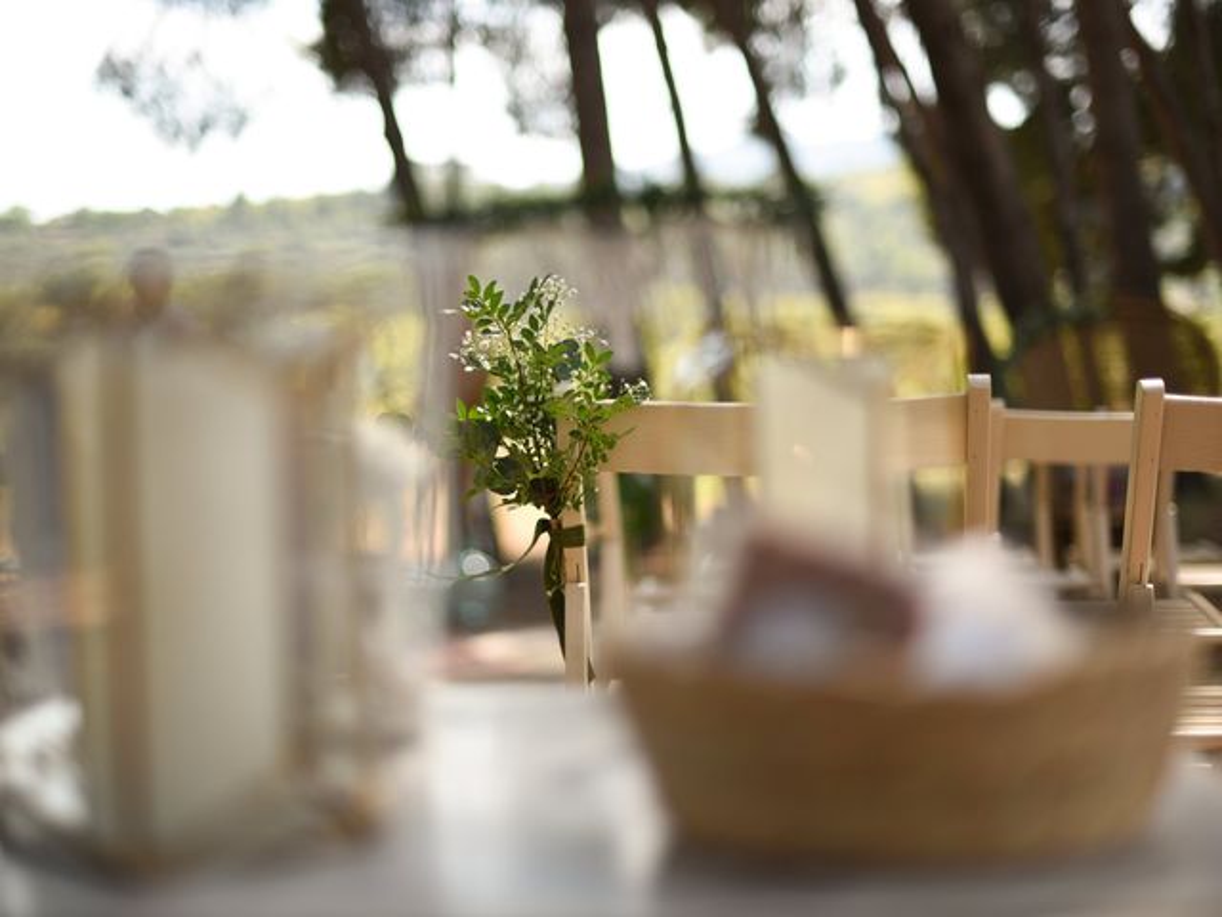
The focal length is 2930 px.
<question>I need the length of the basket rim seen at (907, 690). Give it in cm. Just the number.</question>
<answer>36.0</answer>
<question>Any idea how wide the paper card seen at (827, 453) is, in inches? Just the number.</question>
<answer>3.6</answer>
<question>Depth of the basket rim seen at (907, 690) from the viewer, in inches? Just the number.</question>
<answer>73.1</answer>
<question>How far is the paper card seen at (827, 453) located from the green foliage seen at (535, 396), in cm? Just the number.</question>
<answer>163.8</answer>
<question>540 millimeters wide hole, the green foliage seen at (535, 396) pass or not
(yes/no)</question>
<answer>Yes.</answer>
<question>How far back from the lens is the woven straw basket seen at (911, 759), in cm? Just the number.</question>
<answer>186.9</answer>
